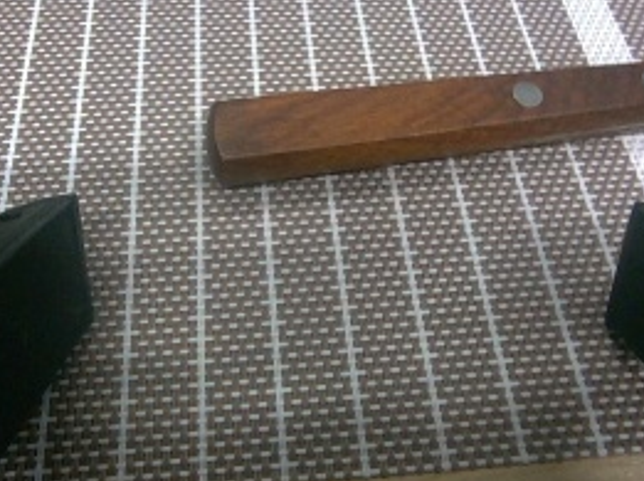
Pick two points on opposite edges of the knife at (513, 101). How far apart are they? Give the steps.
True size ≈ 1.4 cm
Edge pixels: (510, 75), (519, 146)
Size in the image = √((519 - 510)² + (146 - 75)²) = 72 px
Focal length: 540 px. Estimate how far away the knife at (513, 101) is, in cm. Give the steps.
Depth = focal length · true size / size in the image = 540 · 1.4 / 72 = 10.5 cm
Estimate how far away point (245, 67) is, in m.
0.119
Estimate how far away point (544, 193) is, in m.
0.106
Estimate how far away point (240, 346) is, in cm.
9.2
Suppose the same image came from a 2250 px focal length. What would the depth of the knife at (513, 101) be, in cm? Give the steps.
Depth = focal length · true size / size in the image = 2250 · 1.4 / 72 = 43.8 cm
